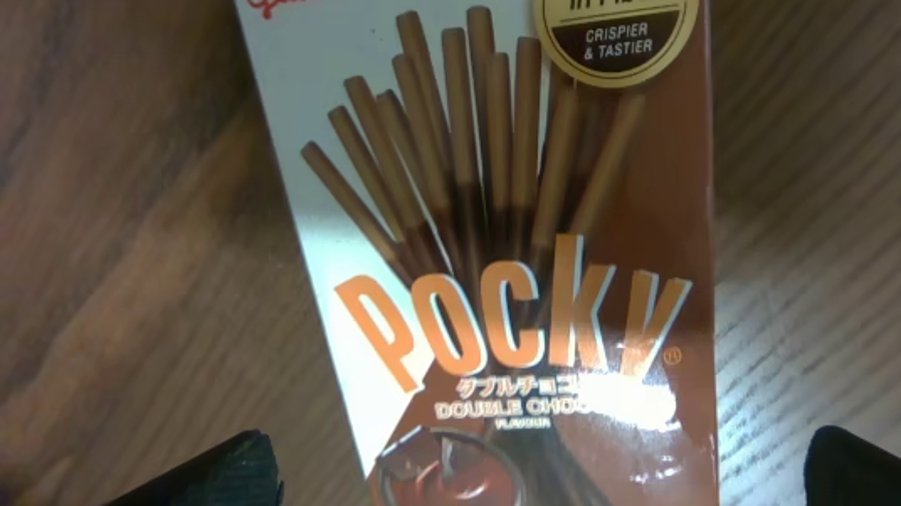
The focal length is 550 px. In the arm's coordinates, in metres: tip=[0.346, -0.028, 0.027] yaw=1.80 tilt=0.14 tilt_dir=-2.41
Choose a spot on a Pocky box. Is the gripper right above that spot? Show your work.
Pocky box: pixel (488, 96)
Going straight down, the gripper lands at: (537, 423)
Gap right in the image ≈ -0.008 m
Gap up in the image ≈ 0.061 m
Image right, in the arm's axes = (cos(yaw), sin(yaw)) = (cos(1.80), sin(1.80)) = (-0.227, 0.974)
Image up, in the arm's axes = (-sin(yaw), cos(yaw)) = (-0.974, -0.227)
Move = gap right × image right + gap up × image up = -0.008 × (-0.227, 0.974) + 0.061 × (-0.974, -0.227) = (-0.058, -0.022) m
New position = tip + move = (0.346, -0.028) + (-0.058, -0.022) = (0.288, -0.050) m
Distance to move = √((-0.058)² + (-0.022)²) = 0.062 m
Lined up (within 0.02 m)? 0.062 ≥ 0.02, so no
